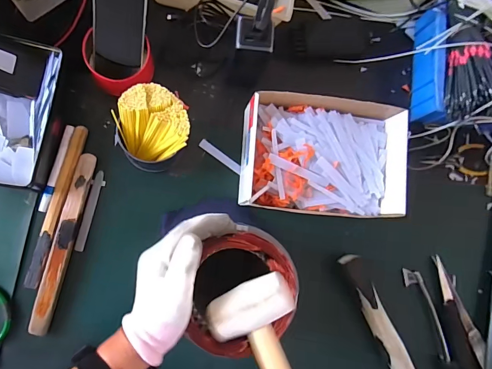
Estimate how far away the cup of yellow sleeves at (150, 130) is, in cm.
51.8
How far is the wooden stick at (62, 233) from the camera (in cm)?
52.2
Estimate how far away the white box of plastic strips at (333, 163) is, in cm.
54.6
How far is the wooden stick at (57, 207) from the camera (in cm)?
52.8
